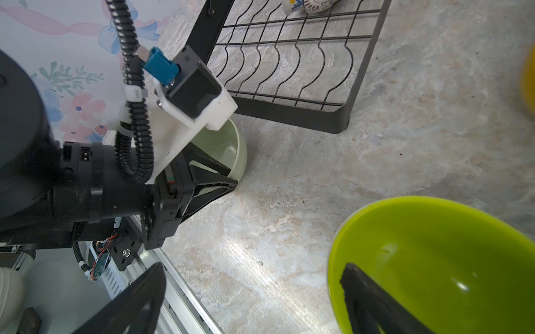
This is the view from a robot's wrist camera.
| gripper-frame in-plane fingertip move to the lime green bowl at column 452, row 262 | right: 16.0 centimetres, then down: 4.6 centimetres |
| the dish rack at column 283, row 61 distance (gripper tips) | 30.9 centimetres |
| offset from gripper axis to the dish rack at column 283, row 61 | right: 4.3 centimetres, then up: 9.5 centimetres |
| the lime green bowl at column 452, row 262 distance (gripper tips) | 17.2 centimetres |
